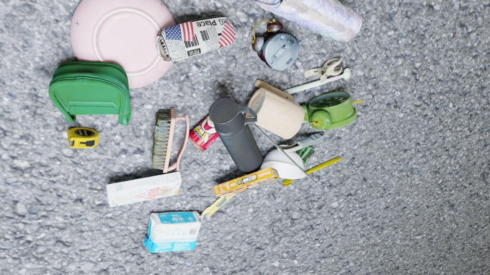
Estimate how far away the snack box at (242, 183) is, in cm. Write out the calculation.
Edge pixels: (214, 193), (277, 171)
True size across the line of sight: about 16.4 cm
Apparent size = sqrt((277 - 214)^2 + (193 - 171)^2) = 67 px
Focal length: about 350 px
Depth = focal length * true size / apparent size = 350 * 16.4 / 67 = 85.7 cm
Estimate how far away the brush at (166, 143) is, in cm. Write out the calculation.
Edge pixels: (173, 107), (165, 173)
True size across the line of sight: about 14.4 cm
Apparent size = sqrt((173 - 165)^2 + (173 - 107)^2) = 66 px
Depth = focal length * true size / apparent size = 350 * 14.4 / 66 = 76.4 cm
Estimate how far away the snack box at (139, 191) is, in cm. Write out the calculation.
Edge pixels: (107, 196), (181, 182)
True size across the line of sight: about 16.8 cm
Apparent size = sqrt((181 - 107)^2 + (196 - 182)^2) = 75 px
Depth = focal length * true size / apparent size = 350 * 16.8 / 75 = 78.4 cm
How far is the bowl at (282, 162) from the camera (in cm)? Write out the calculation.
Edge pixels: (260, 168), (305, 175)
True size across the line of sight: about 11.8 cm
Apparent size = sqrt((305 - 260)^2 + (175 - 168)^2) = 46 px
Depth = focal length * true size / apparent size = 350 * 11.8 / 46 = 89.8 cm
